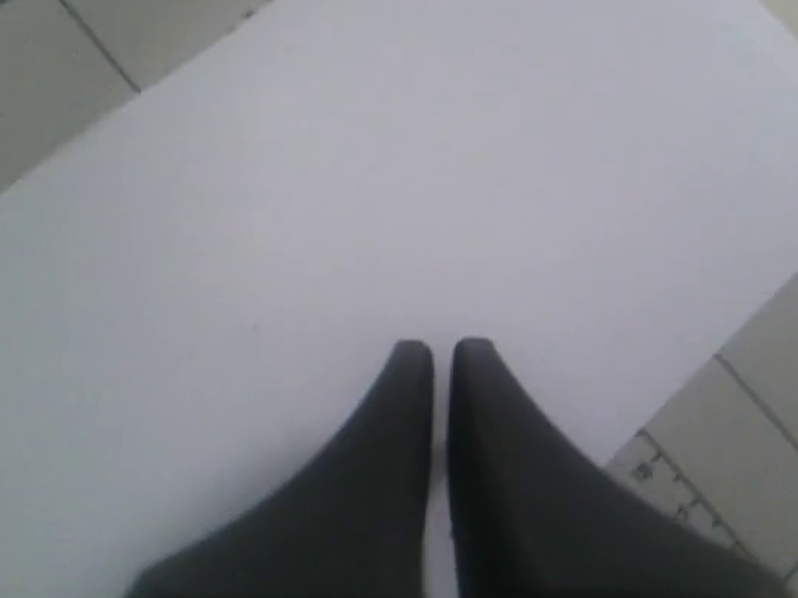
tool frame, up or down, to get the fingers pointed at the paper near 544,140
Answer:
Up
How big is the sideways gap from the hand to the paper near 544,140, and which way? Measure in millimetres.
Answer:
Right: 19 mm
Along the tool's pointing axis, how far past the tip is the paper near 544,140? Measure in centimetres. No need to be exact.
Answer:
5 cm
